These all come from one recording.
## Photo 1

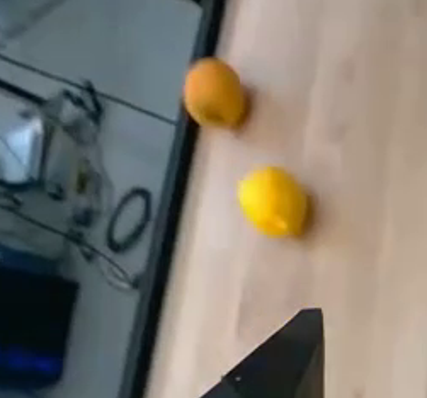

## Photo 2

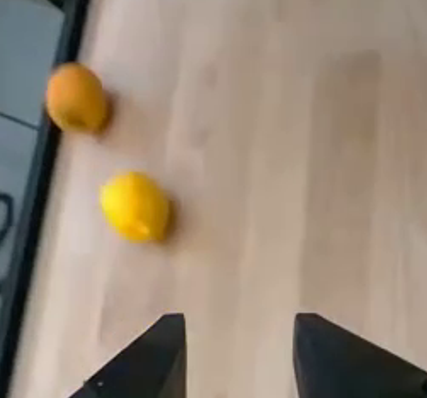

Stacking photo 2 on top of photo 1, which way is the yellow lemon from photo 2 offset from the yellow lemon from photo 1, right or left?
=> left
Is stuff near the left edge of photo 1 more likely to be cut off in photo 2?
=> yes
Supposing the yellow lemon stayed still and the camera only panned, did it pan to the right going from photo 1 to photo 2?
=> yes
